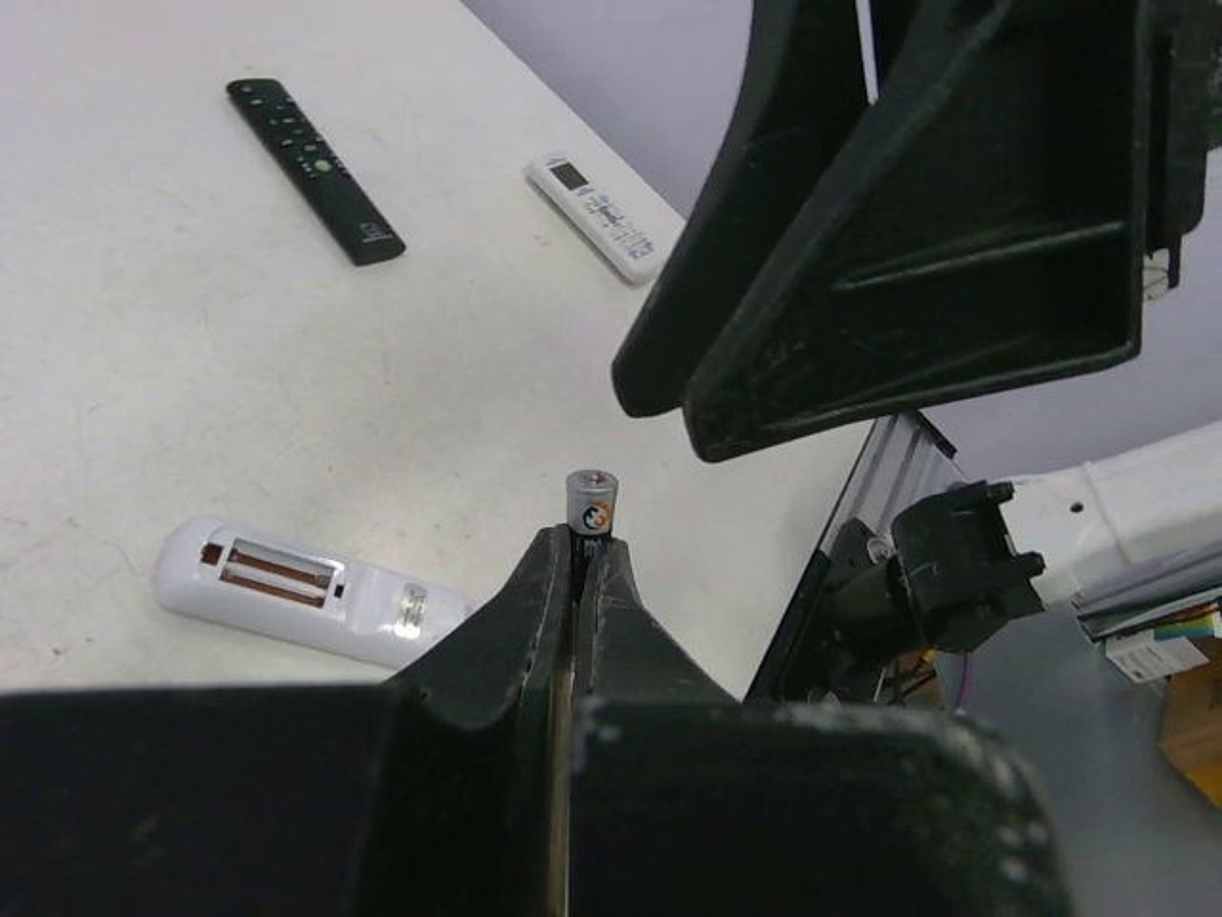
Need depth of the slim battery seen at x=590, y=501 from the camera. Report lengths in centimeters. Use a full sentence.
Looking through the camera, the slim battery seen at x=590, y=501 is about 14 cm away.

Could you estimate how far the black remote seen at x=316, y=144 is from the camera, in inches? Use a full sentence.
In this image, the depth of the black remote seen at x=316, y=144 is roughly 19 in.

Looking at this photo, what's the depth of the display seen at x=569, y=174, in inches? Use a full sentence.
The display seen at x=569, y=174 is at a depth of 24 in.

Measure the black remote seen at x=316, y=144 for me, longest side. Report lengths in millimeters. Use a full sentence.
Judging from the image, the black remote seen at x=316, y=144 is about 152 mm long.

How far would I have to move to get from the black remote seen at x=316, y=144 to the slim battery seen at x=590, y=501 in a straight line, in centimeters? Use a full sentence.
Measured point to point, the black remote seen at x=316, y=144 and the slim battery seen at x=590, y=501 are 45 cm apart.

